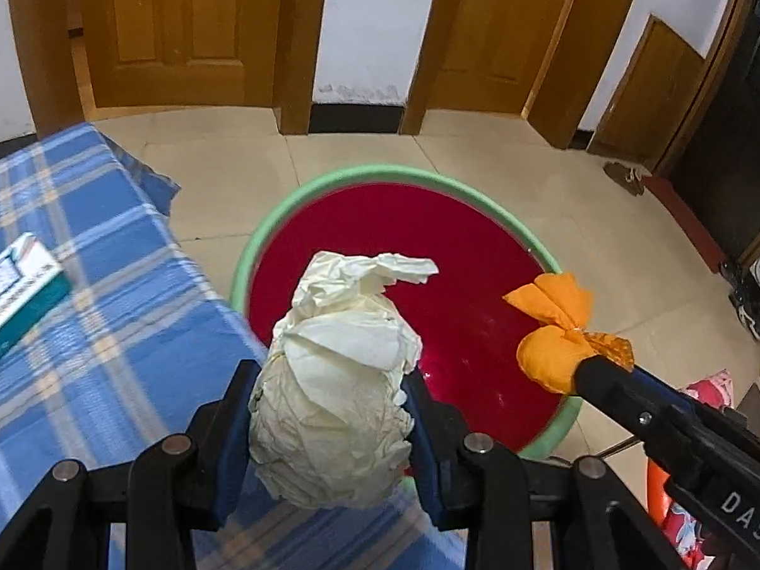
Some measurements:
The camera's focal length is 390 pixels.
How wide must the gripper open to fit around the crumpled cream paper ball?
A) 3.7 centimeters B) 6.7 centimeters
A
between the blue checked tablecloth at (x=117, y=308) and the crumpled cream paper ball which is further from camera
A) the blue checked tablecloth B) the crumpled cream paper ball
A
